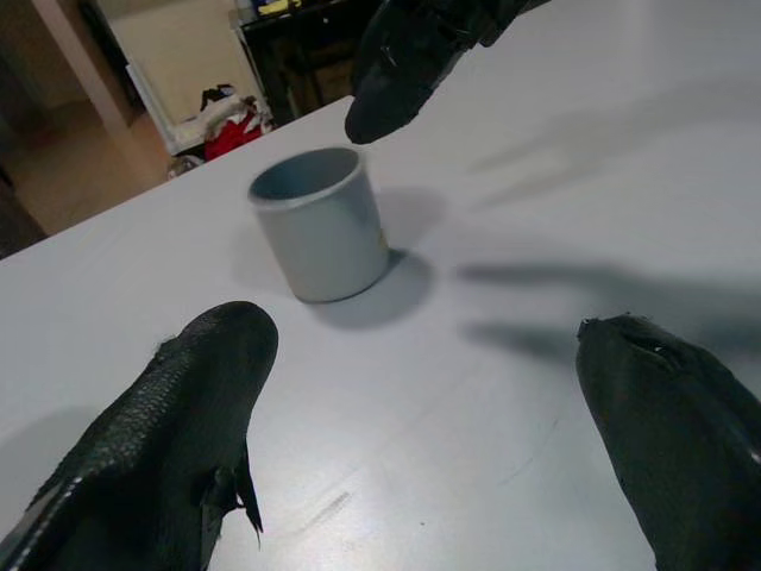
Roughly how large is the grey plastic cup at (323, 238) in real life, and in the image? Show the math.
True size ≈ 10.6 cm
Edges: (300, 153), (340, 298)
Size in pixels = √((340 − 300)² + (298 − 153)²) = 150 px
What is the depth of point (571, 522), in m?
0.180
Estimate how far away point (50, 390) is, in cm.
31.6
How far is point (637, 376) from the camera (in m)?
0.080
